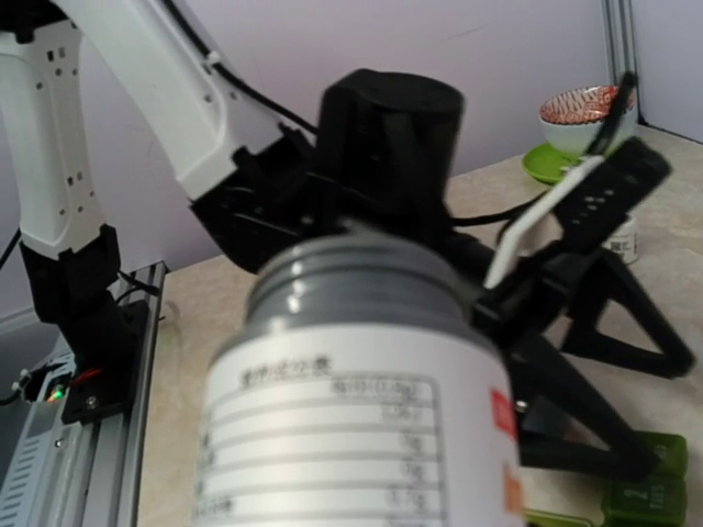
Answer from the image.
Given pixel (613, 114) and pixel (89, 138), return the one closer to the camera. pixel (613, 114)
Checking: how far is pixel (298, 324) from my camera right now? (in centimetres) 7.3 cm
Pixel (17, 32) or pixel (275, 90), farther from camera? pixel (275, 90)
